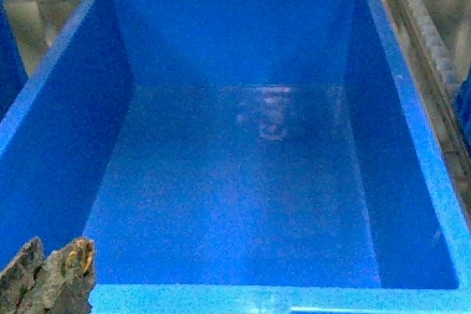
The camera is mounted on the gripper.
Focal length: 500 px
* **Euclidean distance to the box at (200, 305) from fingertips:** 19 centimetres
